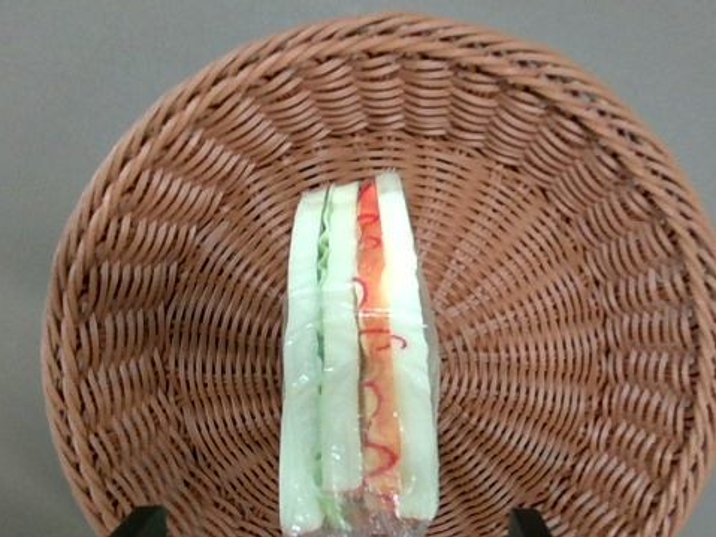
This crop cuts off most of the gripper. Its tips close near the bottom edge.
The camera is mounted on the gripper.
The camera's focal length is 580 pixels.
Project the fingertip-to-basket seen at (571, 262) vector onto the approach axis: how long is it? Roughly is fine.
13 cm.
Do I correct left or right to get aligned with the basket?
Right.
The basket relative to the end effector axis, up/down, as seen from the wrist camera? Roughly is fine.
6 cm up.
